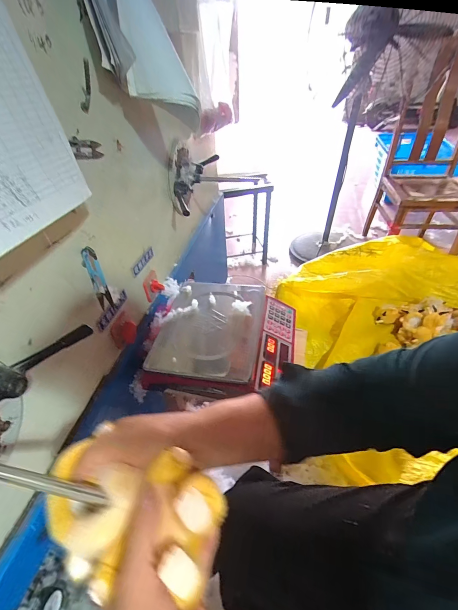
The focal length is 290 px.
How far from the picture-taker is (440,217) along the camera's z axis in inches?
68.58

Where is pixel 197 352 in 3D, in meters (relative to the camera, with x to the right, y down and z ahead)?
(-0.067, 0.099, 0.614)

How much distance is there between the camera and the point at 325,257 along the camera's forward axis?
139.5 centimetres

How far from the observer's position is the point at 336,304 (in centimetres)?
148.5

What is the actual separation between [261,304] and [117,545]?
0.573 metres

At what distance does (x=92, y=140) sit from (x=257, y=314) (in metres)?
0.475

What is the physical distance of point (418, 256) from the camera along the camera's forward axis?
1.426 meters

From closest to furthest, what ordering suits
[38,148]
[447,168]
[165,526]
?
[165,526] < [38,148] < [447,168]

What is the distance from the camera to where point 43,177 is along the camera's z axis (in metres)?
0.328

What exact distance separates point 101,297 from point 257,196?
4.023 feet

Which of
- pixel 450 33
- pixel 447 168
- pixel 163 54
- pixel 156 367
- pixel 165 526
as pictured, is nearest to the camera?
pixel 165 526

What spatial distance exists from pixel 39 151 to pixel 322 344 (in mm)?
1106

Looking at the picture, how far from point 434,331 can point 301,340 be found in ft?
2.607

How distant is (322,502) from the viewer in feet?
1.309

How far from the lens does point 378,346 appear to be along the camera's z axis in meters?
1.223

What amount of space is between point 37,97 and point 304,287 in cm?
104.2

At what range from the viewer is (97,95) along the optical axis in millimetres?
462

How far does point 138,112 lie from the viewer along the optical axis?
553 millimetres

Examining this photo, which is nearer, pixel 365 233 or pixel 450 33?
pixel 450 33

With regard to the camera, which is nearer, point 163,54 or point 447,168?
point 163,54

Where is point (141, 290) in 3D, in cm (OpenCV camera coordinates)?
(-20.2, -3.3, 67.4)

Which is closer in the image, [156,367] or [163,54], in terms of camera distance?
[163,54]

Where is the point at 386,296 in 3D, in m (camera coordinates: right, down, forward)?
(0.762, -0.042, 1.410)
